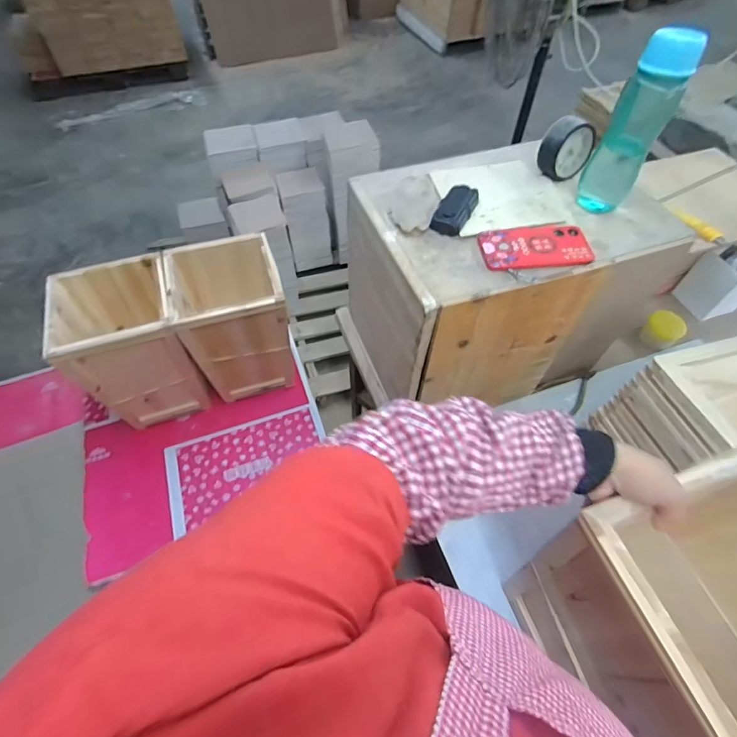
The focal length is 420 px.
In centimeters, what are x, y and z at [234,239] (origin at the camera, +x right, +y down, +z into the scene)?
(-33.4, -32.0, 104.6)

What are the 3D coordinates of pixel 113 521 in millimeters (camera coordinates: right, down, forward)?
(-625, 375, 1028)

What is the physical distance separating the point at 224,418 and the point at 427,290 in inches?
31.46

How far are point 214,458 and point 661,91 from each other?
3.753 feet

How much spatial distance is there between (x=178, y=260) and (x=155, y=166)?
6.103 ft

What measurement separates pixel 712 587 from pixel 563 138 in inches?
27.21

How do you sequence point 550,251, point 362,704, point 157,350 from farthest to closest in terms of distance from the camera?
point 157,350
point 550,251
point 362,704

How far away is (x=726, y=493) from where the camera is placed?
484 mm

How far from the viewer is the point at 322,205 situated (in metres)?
1.708

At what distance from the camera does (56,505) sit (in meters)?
1.978

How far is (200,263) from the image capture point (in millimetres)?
1040

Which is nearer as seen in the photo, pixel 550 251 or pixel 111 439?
pixel 550 251

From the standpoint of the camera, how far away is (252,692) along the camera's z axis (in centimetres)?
11.7

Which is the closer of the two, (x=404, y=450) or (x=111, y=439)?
(x=404, y=450)

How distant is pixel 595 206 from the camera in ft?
2.334

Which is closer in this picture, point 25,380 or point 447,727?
point 447,727

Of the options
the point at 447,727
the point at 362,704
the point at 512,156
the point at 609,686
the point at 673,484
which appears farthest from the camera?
the point at 512,156

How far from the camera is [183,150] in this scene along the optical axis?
242.8cm

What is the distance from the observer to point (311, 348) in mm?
1689

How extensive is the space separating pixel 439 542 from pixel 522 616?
0.165 meters

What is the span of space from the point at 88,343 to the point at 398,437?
2.722 ft

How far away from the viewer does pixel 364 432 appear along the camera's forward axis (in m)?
0.305

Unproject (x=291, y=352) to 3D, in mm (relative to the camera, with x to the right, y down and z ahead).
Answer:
(-224, -46, 1222)
